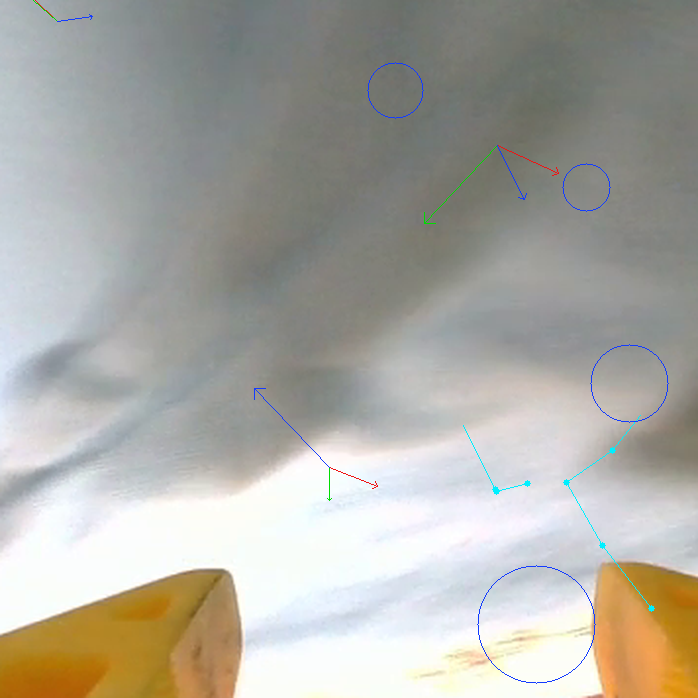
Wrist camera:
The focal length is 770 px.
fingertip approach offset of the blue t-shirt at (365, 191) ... 1.8 centimeters.
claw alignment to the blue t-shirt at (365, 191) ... 0.6 centimeters left and 4.6 centimeters up.
